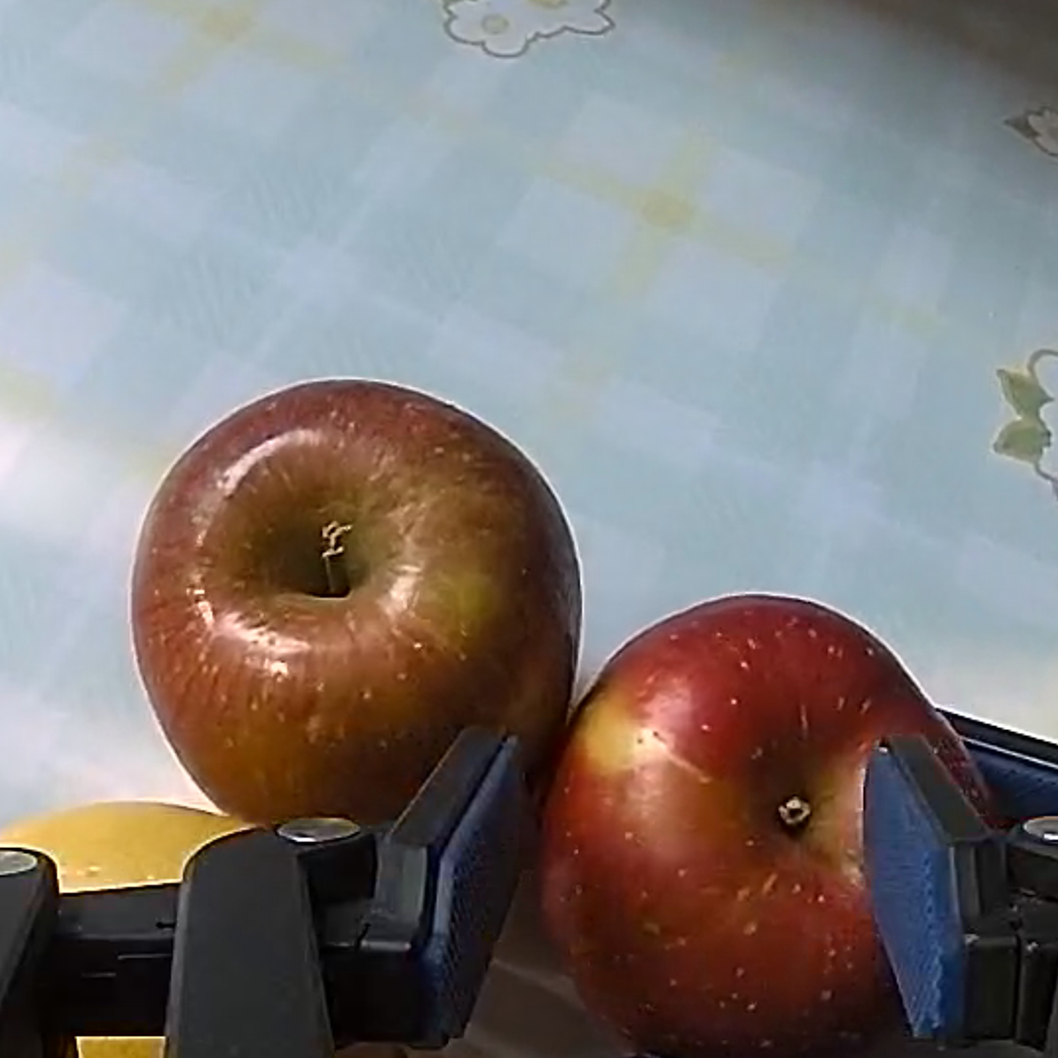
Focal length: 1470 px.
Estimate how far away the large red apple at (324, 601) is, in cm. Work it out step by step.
Physical size ≈ 5.8 cm
Opposite edges: (132, 601), (579, 601)
Apparent size = 579 - 132 = 447 px
Depth = focal length × physical size / apparent size = 1470 × 5.8 / 447 = 19.1 cm
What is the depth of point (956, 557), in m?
0.271
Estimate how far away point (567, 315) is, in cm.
28.1
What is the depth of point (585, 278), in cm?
28.8
